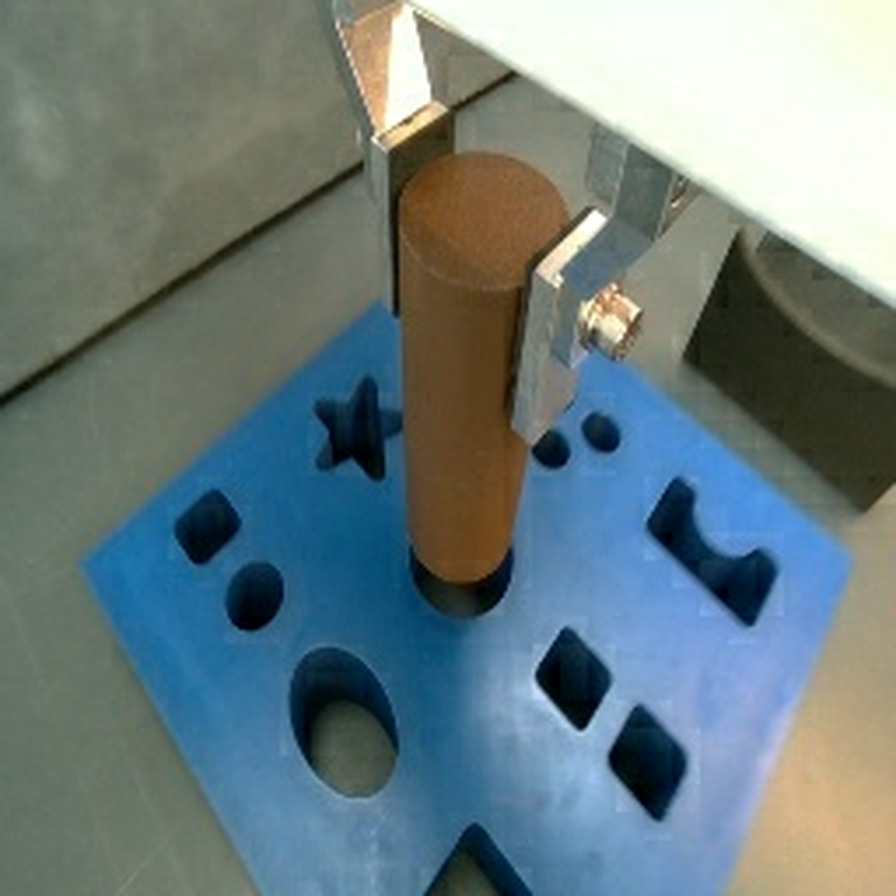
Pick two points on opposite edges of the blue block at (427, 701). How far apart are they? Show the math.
True size ≈ 23.1 cm
Edges: (246, 860), (718, 448)
Size in the image = √((718 - 246)² + (860 - 448)²) = 627 px
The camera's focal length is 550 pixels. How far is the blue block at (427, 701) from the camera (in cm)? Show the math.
Distance = focal length · true size / size in the image = 550 · 23.1 / 627 = 20.3 cm
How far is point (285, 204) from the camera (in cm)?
39.4
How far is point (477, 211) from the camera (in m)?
0.130
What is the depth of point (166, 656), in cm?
20.2
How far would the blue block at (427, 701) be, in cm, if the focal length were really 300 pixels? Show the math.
Distance = focal length · true size / size in the image = 300 · 23.1 / 627 = 11.1 cm
